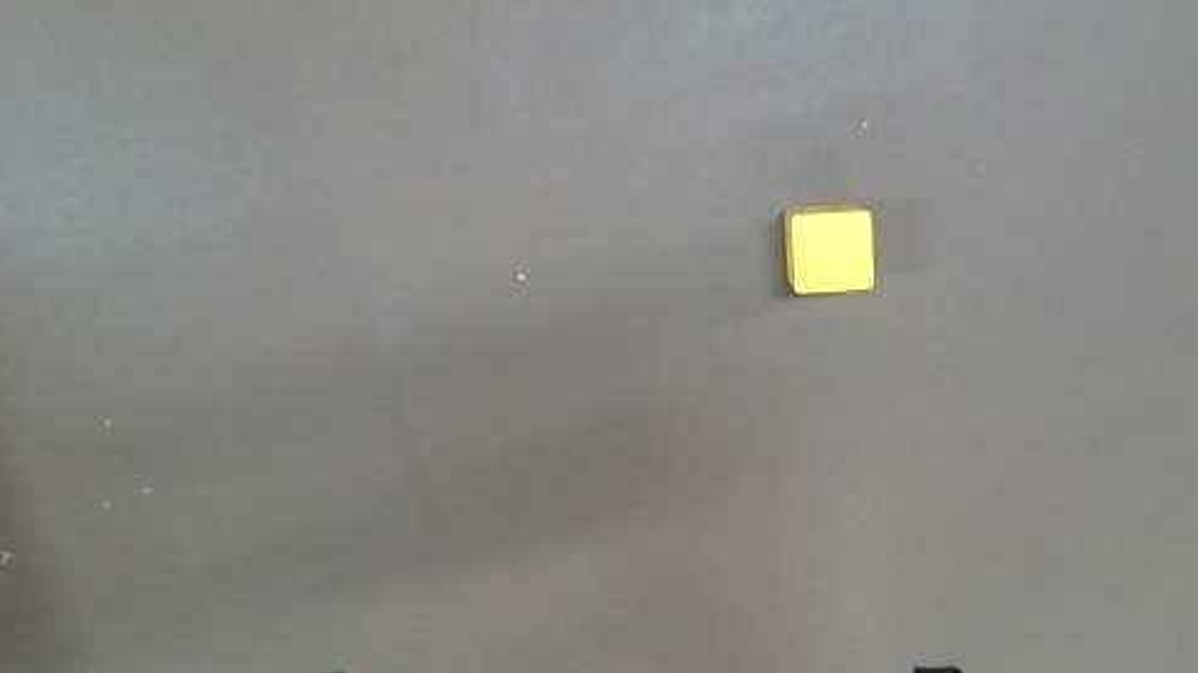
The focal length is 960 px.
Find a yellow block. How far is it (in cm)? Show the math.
Position in the image: (830, 251)
Edges: (783, 249), (874, 249)
Apparent size = 874 - 783 = 91 px
Real size ≈ 5.6 cm
Depth = focal length * real size / apparent size = 960 * 5.6 / 91 = 59.1 cm
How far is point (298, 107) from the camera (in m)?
0.619
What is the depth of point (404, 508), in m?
0.683
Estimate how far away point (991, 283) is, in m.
0.643
